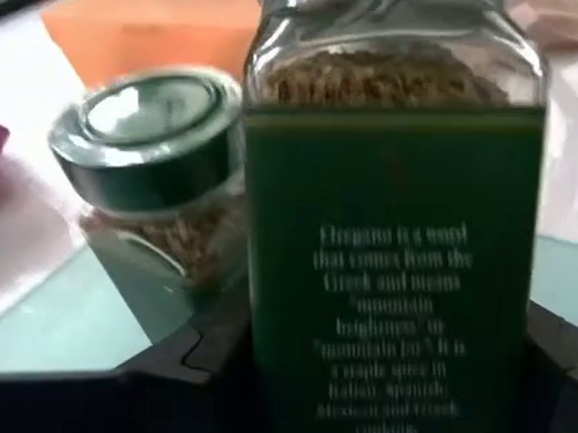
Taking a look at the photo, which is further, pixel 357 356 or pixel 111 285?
pixel 111 285

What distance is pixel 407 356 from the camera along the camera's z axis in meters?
0.063

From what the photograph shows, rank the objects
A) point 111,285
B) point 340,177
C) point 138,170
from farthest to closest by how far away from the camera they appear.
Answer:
point 111,285, point 138,170, point 340,177

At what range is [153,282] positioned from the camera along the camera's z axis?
0.398 feet

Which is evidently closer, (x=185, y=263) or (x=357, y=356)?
(x=357, y=356)

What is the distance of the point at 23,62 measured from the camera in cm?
42.5

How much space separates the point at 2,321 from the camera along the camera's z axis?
0.667 feet

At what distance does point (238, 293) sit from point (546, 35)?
358 mm

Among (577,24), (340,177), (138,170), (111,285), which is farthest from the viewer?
(577,24)

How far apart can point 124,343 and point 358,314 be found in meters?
0.152

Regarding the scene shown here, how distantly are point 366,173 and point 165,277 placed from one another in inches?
2.95

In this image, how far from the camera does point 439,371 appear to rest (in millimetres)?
63

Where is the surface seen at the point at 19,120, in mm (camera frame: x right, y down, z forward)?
(-201, -72, 342)

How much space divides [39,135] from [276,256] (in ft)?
1.046

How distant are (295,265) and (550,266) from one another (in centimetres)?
17.2

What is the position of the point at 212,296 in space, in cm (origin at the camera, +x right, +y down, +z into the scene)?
(-2.0, 2.1, 11.7)

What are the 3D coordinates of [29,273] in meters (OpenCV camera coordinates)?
(-0.127, 0.028, 0.224)

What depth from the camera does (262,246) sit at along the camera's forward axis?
6.3cm

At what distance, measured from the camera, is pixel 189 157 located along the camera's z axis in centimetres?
9.6

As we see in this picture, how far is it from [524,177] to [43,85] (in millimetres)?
419

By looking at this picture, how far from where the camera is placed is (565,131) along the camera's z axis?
25.9 cm

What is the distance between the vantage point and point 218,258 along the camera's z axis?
113 millimetres
